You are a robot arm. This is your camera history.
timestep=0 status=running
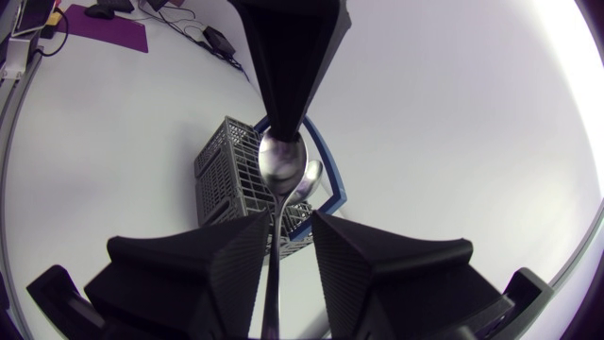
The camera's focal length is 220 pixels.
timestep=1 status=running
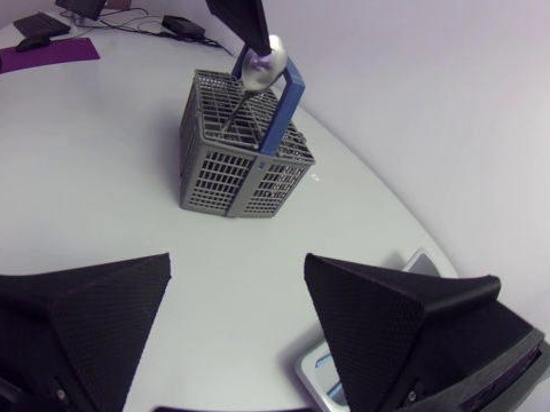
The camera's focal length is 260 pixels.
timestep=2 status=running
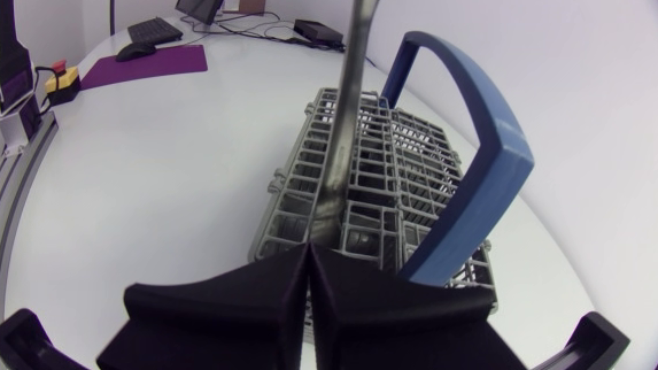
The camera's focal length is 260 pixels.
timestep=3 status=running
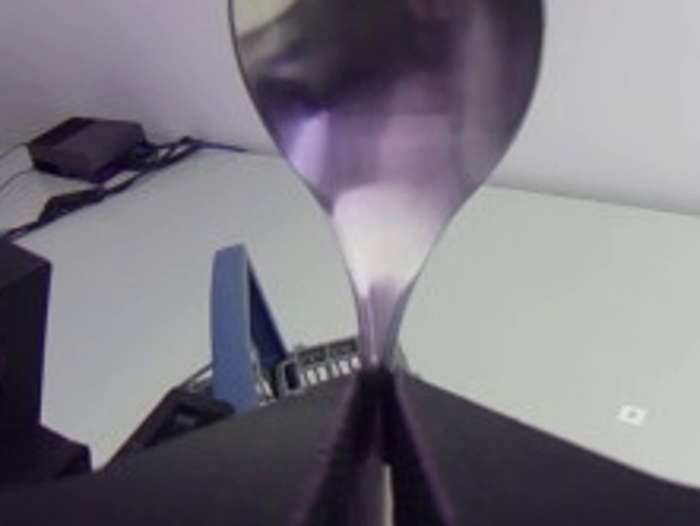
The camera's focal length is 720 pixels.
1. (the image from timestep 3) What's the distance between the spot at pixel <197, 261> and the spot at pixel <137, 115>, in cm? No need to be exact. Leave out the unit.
51
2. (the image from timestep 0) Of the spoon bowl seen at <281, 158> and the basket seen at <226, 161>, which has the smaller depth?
spoon bowl
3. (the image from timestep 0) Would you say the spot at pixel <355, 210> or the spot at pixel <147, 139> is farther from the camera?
spot at pixel <355, 210>
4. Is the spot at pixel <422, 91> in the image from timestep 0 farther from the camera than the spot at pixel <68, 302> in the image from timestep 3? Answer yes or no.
No
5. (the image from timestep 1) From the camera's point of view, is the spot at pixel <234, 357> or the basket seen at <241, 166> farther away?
basket seen at <241, 166>
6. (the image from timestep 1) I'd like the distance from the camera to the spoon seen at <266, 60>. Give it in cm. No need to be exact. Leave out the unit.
20
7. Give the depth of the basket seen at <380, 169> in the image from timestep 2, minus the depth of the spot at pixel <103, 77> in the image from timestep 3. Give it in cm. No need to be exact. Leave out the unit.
-103
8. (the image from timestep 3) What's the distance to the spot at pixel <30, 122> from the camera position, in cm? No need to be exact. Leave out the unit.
153
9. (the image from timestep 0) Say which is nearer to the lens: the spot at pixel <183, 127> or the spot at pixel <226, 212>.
spot at pixel <226, 212>
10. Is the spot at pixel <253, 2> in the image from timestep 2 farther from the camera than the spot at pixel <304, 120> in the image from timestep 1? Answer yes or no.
Yes
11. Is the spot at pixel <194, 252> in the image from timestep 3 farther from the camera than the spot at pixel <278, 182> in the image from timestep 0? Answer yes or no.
Yes
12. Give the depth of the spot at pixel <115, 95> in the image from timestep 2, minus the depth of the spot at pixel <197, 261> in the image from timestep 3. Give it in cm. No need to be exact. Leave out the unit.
-44
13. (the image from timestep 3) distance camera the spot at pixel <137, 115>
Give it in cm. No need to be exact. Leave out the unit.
120
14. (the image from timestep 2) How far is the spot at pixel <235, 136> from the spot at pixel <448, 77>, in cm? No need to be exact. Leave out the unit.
57
